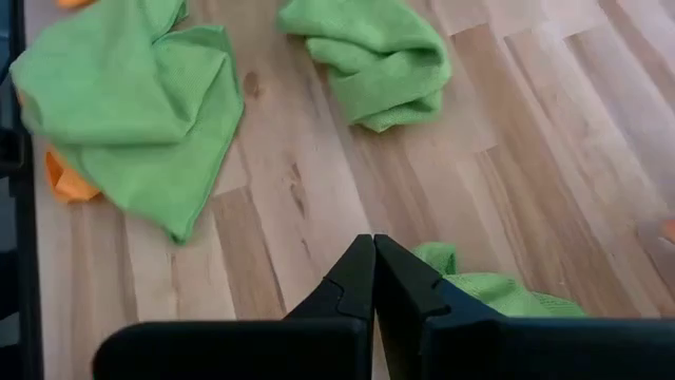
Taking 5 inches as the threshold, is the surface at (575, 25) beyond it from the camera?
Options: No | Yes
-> Yes
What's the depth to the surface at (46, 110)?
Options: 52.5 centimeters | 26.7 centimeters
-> 26.7 centimeters
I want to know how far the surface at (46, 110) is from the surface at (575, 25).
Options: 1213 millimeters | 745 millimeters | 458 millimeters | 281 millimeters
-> 458 millimeters
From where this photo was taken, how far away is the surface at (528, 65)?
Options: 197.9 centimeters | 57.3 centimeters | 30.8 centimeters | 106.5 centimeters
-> 30.8 centimeters
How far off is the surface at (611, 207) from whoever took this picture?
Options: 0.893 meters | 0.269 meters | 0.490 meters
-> 0.269 meters
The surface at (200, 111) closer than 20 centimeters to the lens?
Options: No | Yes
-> No
